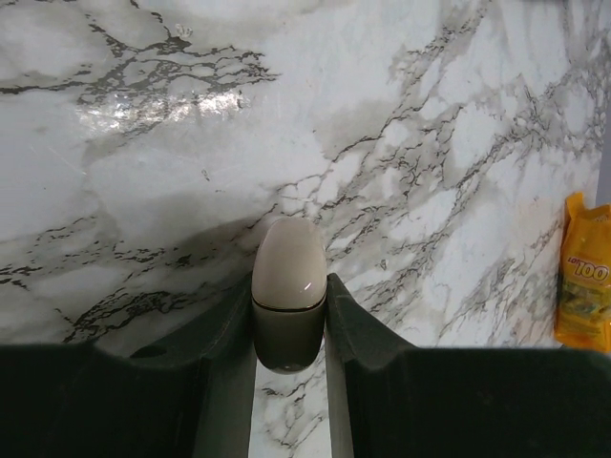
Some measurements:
Is the point at (552,269) less than 30 cm from the camera? Answer yes or no.
No
Please estimate how far the point at (236,50) lies from the point at (552,269). Measure in centimetres. Just the number.
45.7
Say the depth of the point at (346,79). Measure in centimetres. Just the number.
17.0
Report the depth value at the point at (254,324). Measure in centimetres. Just the number.
12.0
Determine the distance from the point at (279,365) to the point at (368,132). Measure in centimetres. Just the number.
12.0
